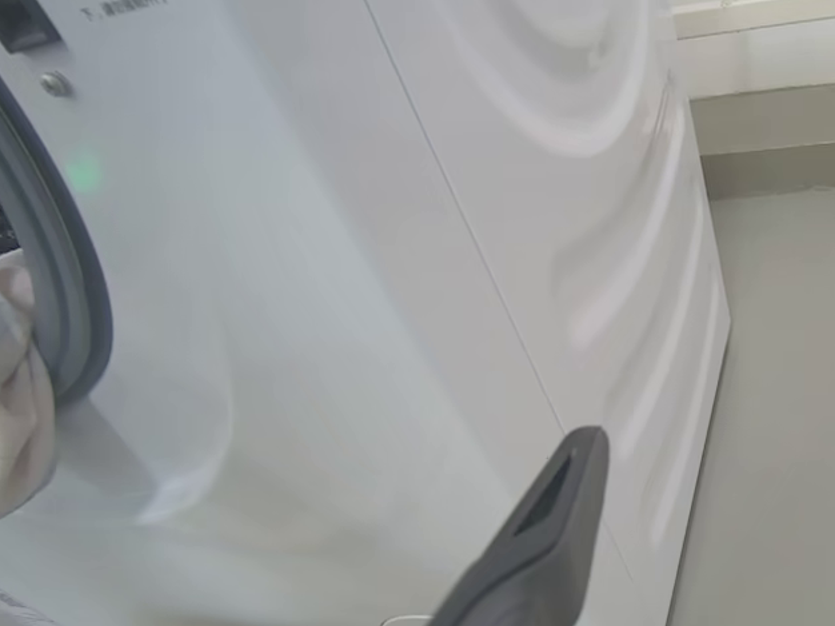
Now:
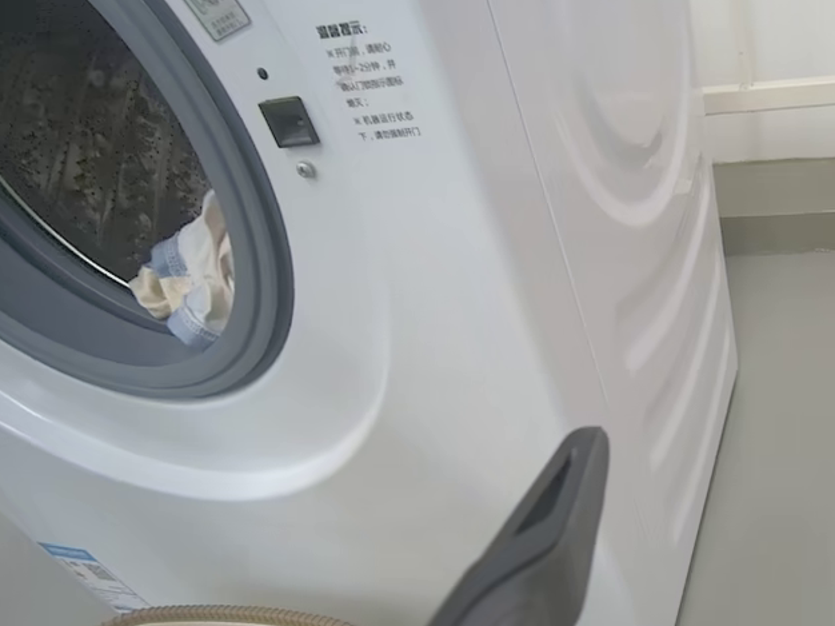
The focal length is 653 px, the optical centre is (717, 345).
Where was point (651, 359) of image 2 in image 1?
[612, 327]
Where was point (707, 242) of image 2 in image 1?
[683, 182]
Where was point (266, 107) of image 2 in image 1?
out of view
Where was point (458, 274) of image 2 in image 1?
[279, 226]
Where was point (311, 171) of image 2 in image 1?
[62, 86]
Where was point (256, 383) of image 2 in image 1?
[101, 386]
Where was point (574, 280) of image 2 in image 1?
[477, 229]
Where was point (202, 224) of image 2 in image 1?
hidden
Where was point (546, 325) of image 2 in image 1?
[429, 294]
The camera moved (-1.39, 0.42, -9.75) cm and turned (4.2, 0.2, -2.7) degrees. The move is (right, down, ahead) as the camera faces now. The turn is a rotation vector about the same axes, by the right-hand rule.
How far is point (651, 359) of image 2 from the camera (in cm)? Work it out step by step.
Match in image 1: (612, 327)
Lens distortion: small
Corrected for the turn = (612, 327) rotated by (-4.2, -0.2, 2.7) degrees = (609, 370)
Parallax in x = 609 - 651 = -42 px
Pixels from centre = 609 - 717 = -108 px
Depth = (focal length × move right - pixels from centre × move ahead) / parallax = (653 × (-1.39) - (-108) × (-9.75)) / (-42) = (-907.67 - 1053) / (-42) = -1960.67 / (-42) = 46.7 cm
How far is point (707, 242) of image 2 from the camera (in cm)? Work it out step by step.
Match in image 1: (683, 182)
Lens distortion: small
Corrected for the turn = (683, 182) rotated by (-4.2, -0.2, 2.7) degrees = (688, 231)
Parallax in x = 688 - 707 = -19 px
Pixels from centre = 688 - 717 = -29 px
Depth = (focal length × move right - pixels from centre × move ahead) / parallax = (653 × (-1.39) - (-29) × (-9.75)) / (-19) = (-907.67 - 282.75) / (-19) = -1190.42 / (-19) = 62.7 cm
